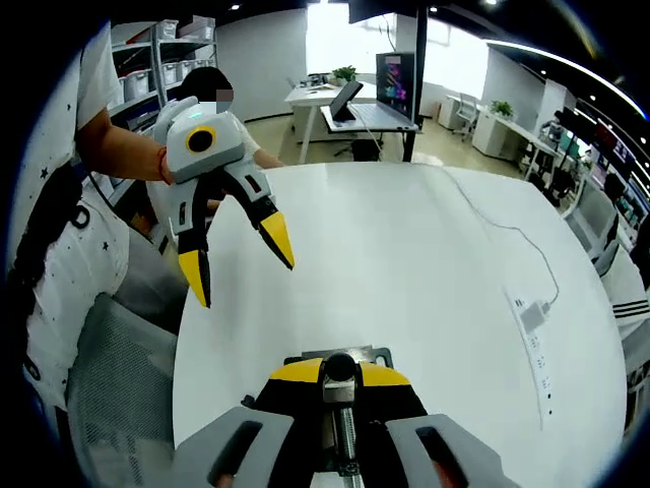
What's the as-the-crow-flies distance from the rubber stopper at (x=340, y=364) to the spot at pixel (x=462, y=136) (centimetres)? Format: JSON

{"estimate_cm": 424.6}

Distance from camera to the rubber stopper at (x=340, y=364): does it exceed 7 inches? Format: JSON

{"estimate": false}

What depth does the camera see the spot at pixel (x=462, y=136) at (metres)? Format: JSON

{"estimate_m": 2.923}

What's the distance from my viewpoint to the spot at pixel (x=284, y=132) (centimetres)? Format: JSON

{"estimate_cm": 276.6}

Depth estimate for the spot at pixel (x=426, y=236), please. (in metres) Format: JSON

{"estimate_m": 0.388}

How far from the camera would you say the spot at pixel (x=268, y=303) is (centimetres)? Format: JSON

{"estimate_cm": 30.2}

